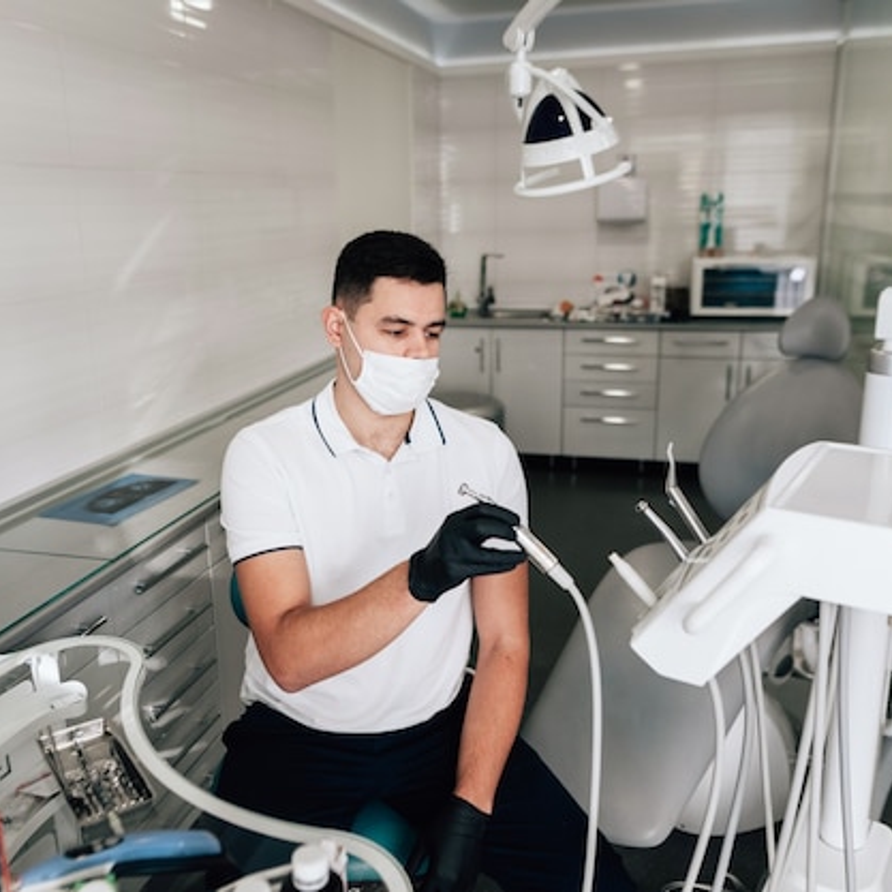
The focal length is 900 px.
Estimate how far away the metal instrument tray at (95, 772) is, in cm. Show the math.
Endpoints: (72, 724), (118, 818)
Actual size ≈ 12.5 cm
Size in pixels = √((118 - 72)² + (818 - 724)²) = 105 px
Depth = focal length · actual size / size in pixels = 900 · 12.5 / 105 = 107.1 cm
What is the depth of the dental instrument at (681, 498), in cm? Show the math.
Endpoints: (665, 447), (704, 543)
Actual size ≈ 14.6 cm
Size in pixels = √((704 - 665)² + (543 - 447)²) = 104 px
Depth = focal length · actual size / size in pixels = 900 · 14.6 / 104 = 126.3 cm
